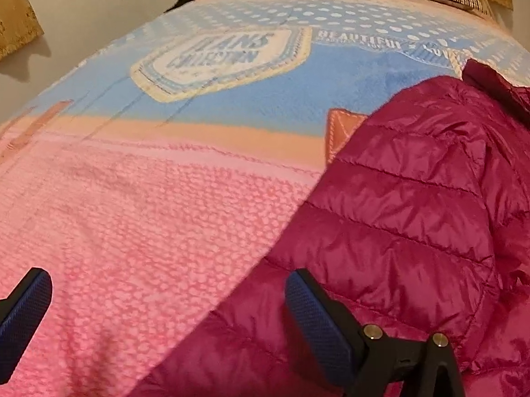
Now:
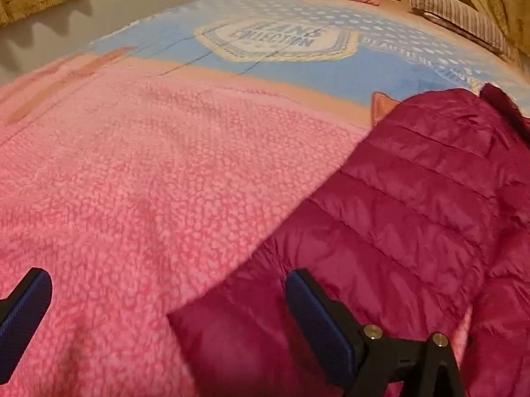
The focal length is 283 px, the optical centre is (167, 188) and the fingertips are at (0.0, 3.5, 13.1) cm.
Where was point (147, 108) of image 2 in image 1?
[66, 189]
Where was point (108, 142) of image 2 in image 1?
[29, 237]
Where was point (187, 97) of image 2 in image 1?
[104, 171]
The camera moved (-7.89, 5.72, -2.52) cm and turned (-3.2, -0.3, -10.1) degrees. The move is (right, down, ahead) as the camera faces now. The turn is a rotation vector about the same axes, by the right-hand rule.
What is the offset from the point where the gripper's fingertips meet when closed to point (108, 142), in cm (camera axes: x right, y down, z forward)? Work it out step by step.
Same point in image 1: (29, 237)
Lens distortion: too large to triangulate
Depth by eye ≈ 27.4 cm
Right of the camera ≈ -5.8 cm
Down from the camera ≈ -4.6 cm
From the fingertips = (right, down, depth) - fingertips = (-5.8, -4.6, 27.4) - (0.0, 3.5, 13.1) = (-5.8, -8.1, 14.3) cm
Is that point where the fingertips would close? no
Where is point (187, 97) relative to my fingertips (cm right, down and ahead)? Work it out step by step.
Same point in image 1: (104, 171)
Lens distortion: small
Corrected for the turn = (104, 171) rotated by (3.2, 0.3, 10.1) degrees = (111, 144)
Disparity in x = 111 - 187 = -76 px
Pixels from centre = 111 - 167 = -56 px
Depth = (focal length × move right - pixels from centre × move ahead) / disparity = (283 × (-7.89) - (-56) × (-2.52)) / (-76) = (-2232.87 - 141.12) / (-76) = -2373.99 / (-76) = 31.2 cm
Right of the camera ≈ 2.4 cm
Down from the camera ≈ -10.5 cm
From the fingertips = (right, down, depth) - fingertips = (2.4, -10.5, 31.2) - (0.0, 3.5, 13.1) = (2.4, -14.0, 18.1) cm
Is that point where the fingertips would close? no
